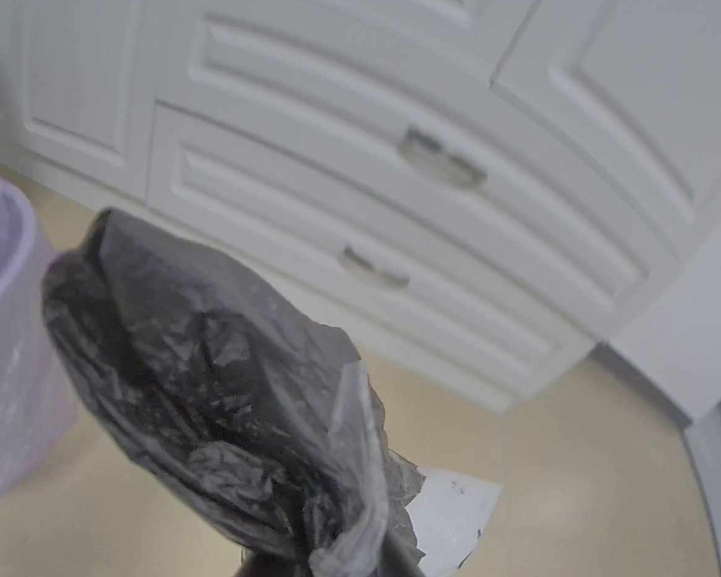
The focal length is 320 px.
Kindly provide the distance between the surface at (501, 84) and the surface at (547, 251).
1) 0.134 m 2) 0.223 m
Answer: 2
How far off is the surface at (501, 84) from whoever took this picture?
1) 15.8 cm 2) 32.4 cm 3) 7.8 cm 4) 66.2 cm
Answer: 2
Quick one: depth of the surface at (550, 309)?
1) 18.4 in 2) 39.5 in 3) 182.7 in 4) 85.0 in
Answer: 1
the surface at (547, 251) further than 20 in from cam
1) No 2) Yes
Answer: 1
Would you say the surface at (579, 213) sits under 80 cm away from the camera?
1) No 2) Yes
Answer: 2
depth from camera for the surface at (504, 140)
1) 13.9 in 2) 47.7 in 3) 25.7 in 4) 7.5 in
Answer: 1
